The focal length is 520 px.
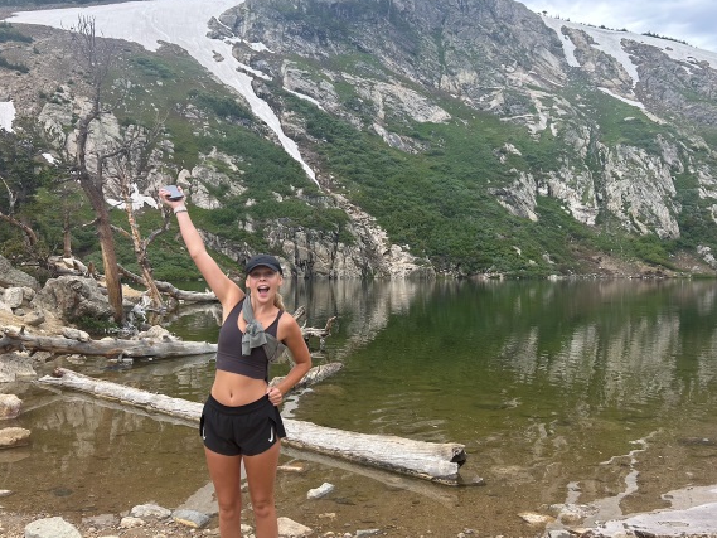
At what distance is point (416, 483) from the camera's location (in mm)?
8387

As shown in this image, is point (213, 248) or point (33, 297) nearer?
point (33, 297)

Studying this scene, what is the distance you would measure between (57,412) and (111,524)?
6.33 metres

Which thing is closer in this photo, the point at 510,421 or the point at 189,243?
the point at 189,243

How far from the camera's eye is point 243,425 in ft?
13.9

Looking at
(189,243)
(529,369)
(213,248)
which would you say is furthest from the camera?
(213,248)

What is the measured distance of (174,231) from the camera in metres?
77.5

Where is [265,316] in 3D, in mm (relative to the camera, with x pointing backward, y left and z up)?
(-4473, 805, -414)

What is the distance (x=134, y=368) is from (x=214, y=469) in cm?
1387

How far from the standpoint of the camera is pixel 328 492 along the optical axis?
7868 millimetres

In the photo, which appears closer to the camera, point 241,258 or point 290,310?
point 290,310

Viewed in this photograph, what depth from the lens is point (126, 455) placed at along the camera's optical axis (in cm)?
906

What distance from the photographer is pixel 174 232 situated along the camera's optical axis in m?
77.9

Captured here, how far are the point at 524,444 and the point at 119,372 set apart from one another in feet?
39.6

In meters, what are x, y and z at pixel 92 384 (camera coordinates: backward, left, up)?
(-13.13, 6.84, -2.98)

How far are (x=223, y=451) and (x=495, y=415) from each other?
10.3 metres

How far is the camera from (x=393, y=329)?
30225 millimetres

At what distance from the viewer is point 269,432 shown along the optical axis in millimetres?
4322

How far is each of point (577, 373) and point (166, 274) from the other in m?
52.9

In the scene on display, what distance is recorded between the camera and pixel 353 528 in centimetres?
679

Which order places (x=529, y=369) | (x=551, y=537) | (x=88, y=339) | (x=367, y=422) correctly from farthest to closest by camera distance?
(x=529, y=369), (x=88, y=339), (x=367, y=422), (x=551, y=537)

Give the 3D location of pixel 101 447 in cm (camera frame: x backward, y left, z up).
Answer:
(-938, 473, -329)

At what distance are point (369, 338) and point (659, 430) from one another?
51.0 ft
